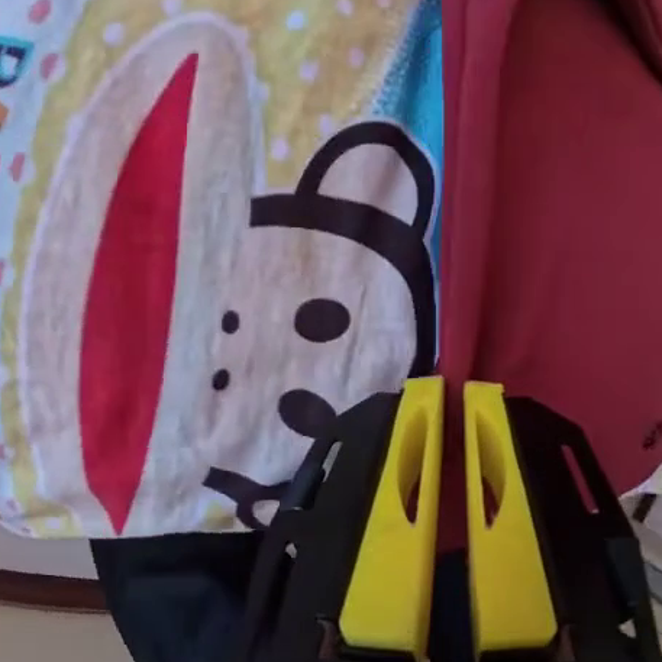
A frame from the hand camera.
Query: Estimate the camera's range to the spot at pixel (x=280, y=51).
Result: 154 millimeters
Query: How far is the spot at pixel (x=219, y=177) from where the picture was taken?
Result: 162 millimeters
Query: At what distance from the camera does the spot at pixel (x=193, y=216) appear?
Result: 161 millimeters
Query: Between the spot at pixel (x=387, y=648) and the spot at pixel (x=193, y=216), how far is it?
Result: 158 millimeters
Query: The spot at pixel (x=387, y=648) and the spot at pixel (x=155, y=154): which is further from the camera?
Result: the spot at pixel (x=155, y=154)
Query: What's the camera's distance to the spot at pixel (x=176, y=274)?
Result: 164 millimeters
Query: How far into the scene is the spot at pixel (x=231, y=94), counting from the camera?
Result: 153 millimeters
